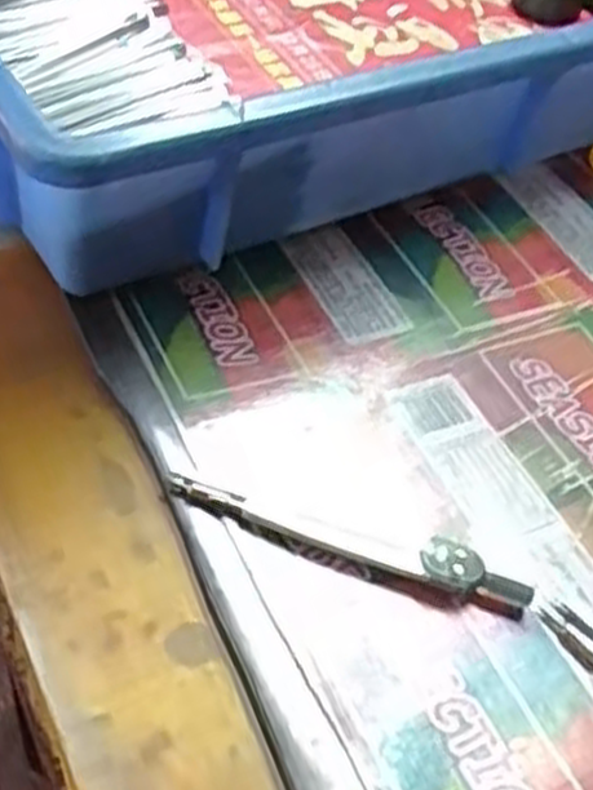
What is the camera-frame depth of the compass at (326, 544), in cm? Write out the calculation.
Edges: (168, 491), (534, 590)
Physical size across the line of sight ≈ 11.5 cm
Size in the image = sqrt((534 - 168)^2 + (590 - 491)^2) = 379 px
Focal length ≈ 1030 px
Distance = focal length * physical size / size in the image = 1030 * 11.5 / 379 = 31.3 cm
